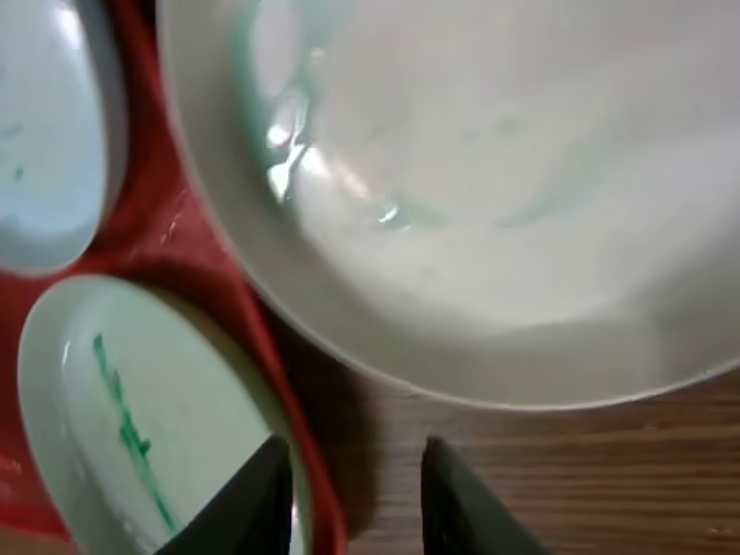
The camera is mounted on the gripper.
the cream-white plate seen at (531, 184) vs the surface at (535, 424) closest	The cream-white plate seen at (531, 184).
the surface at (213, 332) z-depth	19.7 cm.
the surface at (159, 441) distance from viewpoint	24.9 cm.
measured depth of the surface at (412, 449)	18.8 cm.
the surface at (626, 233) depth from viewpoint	12.9 cm.
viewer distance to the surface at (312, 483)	20.4 cm.
